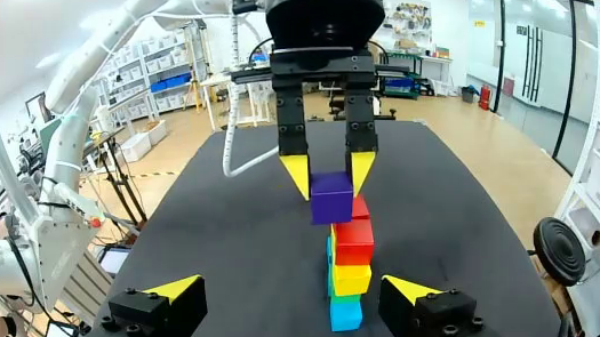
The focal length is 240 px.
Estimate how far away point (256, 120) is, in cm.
289.5
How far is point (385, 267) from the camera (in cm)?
29.6
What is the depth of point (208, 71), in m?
3.85
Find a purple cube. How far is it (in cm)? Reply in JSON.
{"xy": [330, 189], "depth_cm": 17.8}
